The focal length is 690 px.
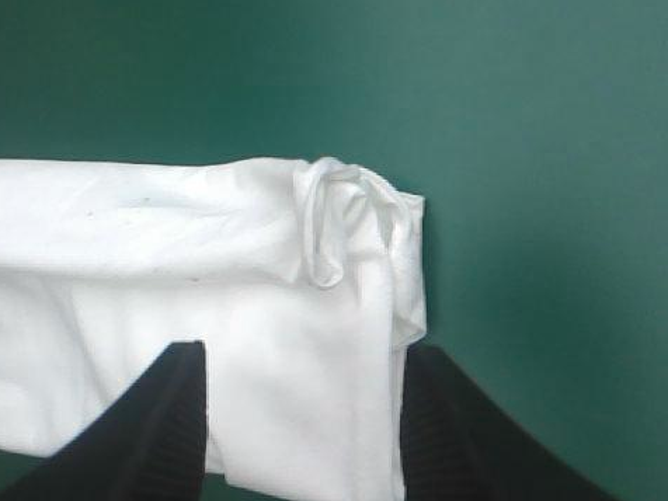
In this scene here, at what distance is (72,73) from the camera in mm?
340

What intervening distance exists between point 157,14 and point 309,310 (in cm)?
16.0

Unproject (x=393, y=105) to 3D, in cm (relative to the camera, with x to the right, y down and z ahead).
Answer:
(2.6, -6.2, 29.6)

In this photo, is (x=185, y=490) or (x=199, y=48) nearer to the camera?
(x=185, y=490)

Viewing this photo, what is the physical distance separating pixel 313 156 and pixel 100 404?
0.16m

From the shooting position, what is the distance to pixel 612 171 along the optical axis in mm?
273

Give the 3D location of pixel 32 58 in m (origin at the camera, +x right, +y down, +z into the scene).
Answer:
(-0.155, -0.099, 0.347)

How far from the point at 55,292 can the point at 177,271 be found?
7.0cm

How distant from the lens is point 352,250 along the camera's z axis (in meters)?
0.30

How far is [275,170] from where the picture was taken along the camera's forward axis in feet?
1.01

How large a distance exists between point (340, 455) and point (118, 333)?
12.1 cm

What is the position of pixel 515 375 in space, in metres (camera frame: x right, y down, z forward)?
(0.072, 0.049, 0.284)

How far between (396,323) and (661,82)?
0.14 meters

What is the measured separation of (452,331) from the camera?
291 mm

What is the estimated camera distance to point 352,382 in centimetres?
30.1

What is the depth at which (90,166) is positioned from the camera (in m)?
0.33

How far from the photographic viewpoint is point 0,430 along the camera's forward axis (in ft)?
1.16

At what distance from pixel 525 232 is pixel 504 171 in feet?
0.08

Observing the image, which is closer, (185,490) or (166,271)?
(185,490)

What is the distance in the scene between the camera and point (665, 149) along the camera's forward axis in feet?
0.88
